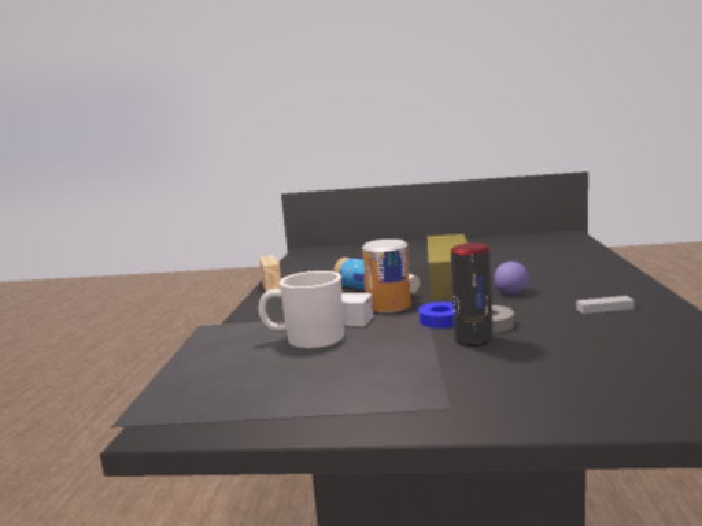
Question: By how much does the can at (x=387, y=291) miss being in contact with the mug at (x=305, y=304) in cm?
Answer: 8

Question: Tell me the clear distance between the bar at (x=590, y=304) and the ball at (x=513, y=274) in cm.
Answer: 10

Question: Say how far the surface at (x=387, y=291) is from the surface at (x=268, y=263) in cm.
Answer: 30

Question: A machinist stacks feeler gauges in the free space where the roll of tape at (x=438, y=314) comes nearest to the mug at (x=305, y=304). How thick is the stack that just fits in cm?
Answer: 12

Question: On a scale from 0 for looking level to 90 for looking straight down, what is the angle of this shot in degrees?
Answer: 13

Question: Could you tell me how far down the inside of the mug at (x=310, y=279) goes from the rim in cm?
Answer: 9

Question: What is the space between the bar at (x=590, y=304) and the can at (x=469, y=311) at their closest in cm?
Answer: 17

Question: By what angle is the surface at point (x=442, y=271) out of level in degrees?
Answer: 90

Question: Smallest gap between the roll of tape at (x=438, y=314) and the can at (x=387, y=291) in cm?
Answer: 4

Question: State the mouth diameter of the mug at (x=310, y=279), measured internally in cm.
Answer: 8

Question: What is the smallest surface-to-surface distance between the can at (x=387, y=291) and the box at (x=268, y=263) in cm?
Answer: 21

